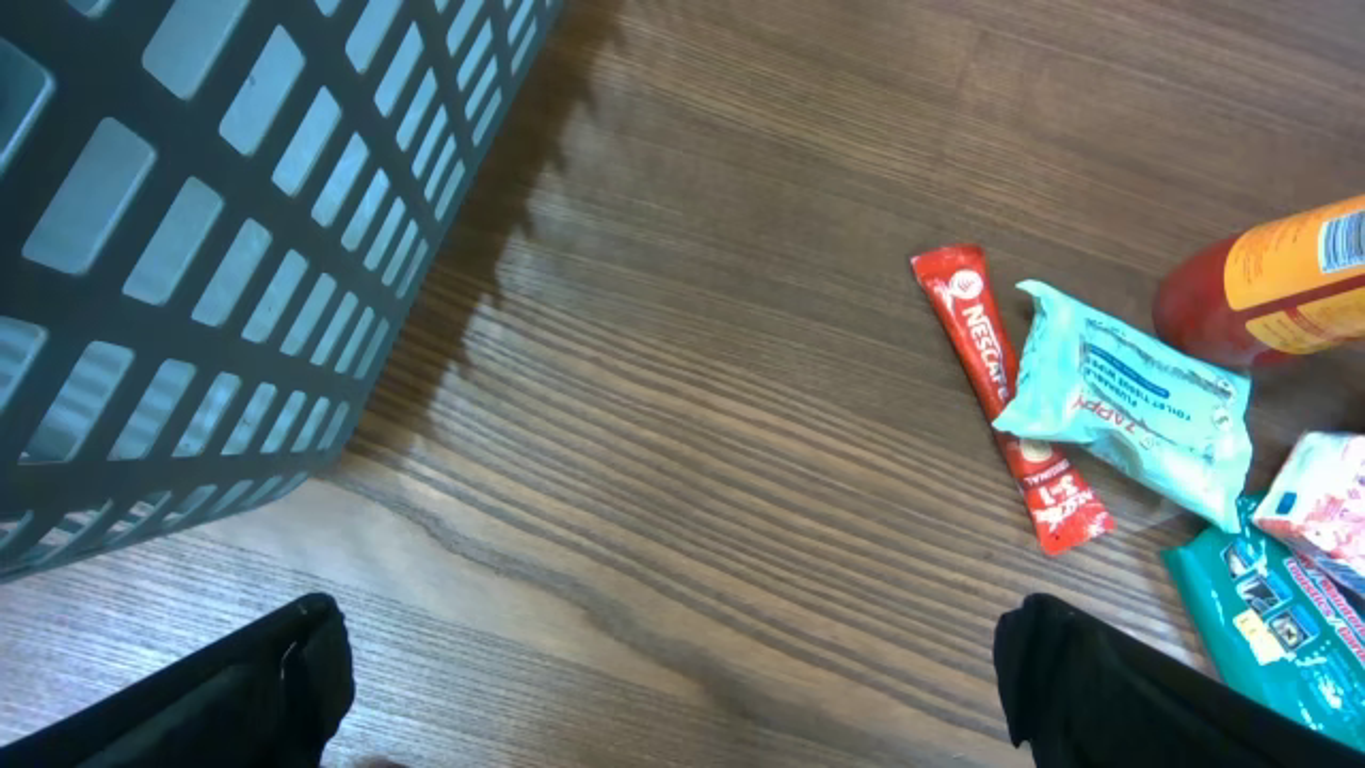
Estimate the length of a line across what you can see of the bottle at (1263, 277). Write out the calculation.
Real span: about 5.9 cm
Edges: (1250, 230), (1287, 357)
Span in pixels = sqrt((1287 - 1250)^2 + (357 - 230)^2) = 132 px
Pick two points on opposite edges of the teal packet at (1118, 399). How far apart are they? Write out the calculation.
Real span: about 11.1 cm
Edges: (1022, 357), (1250, 458)
Span in pixels = sqrt((1250 - 1022)^2 + (458 - 357)^2) = 249 px
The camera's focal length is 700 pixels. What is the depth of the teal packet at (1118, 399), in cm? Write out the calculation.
Depth = focal length * real span / span in pixels = 700 * 11.1 / 249 = 31.2 cm
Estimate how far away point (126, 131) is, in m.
0.125
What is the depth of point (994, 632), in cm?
31.6
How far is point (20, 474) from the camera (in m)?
0.136
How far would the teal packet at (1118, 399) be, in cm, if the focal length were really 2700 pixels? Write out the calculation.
Depth = focal length * real span / span in pixels = 2700 * 11.1 / 249 = 120.4 cm
